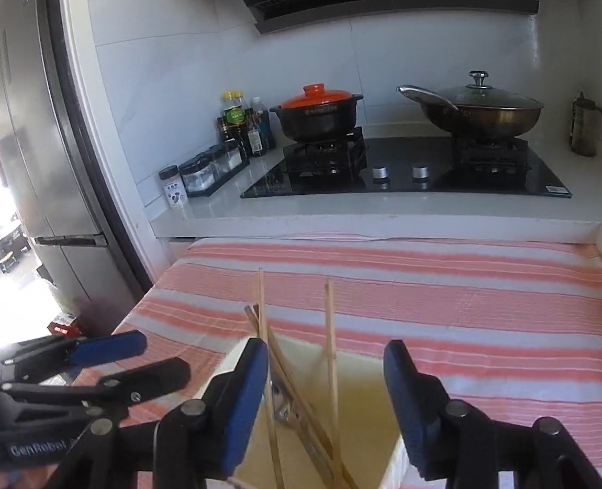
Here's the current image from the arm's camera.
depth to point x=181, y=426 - 68 mm.
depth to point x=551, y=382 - 257 mm.
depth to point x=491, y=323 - 361 mm.
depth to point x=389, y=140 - 949 mm.
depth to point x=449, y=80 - 851 mm.
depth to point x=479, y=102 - 549 mm.
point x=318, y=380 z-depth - 259 mm.
